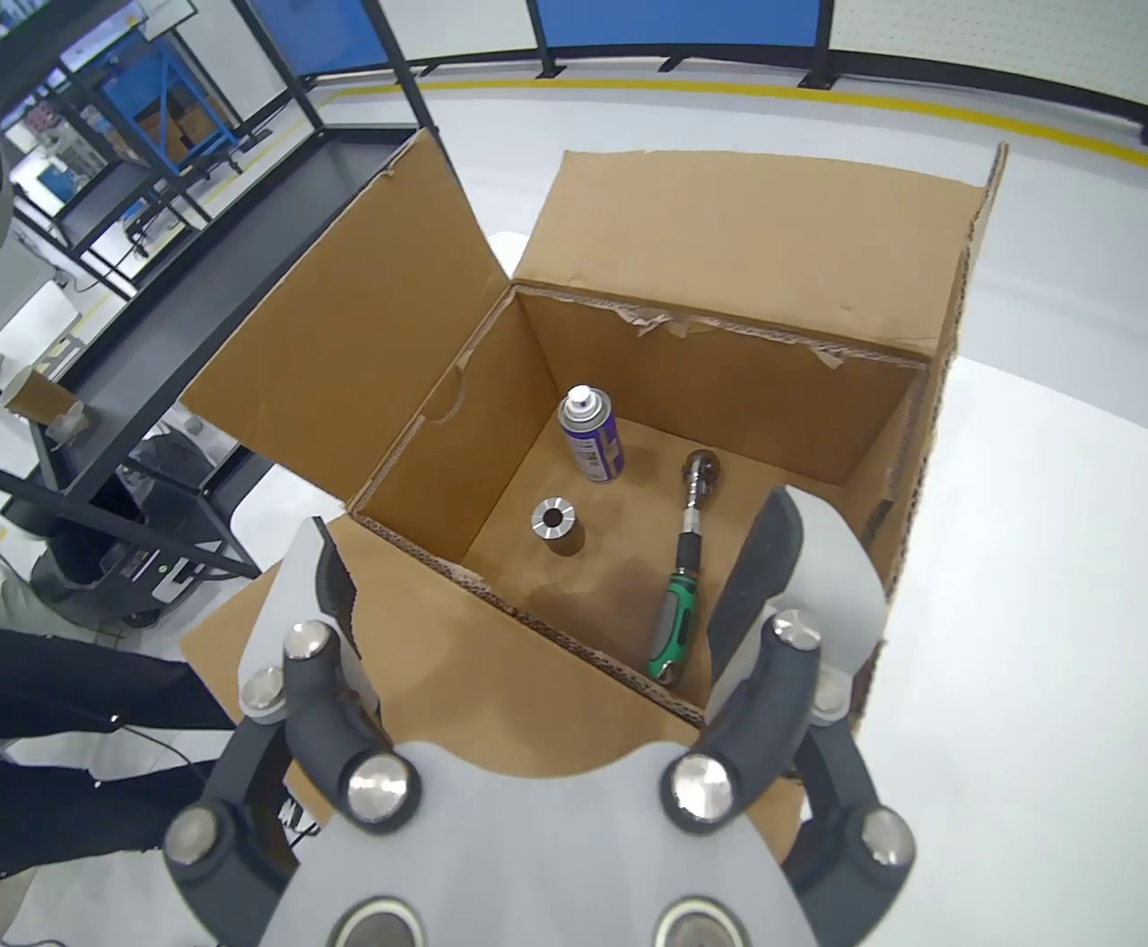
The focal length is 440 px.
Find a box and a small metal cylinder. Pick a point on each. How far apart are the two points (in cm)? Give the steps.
Box: at (767, 310), depth ≈ 26.4 cm
Small metal cylinder: at (556, 524), depth ≈ 38.4 cm
Gap in the image plane ≈ 19.8 cm
Depth gap = 38.4 − 26.4 = 12.0 cm
Straight-line distance = √(gap in the image plane² + depth gap²) = √(19.8² + 12.0²) = 23.2 cm
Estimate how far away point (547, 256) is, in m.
0.351
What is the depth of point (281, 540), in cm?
52.0
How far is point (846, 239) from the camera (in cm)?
25.2
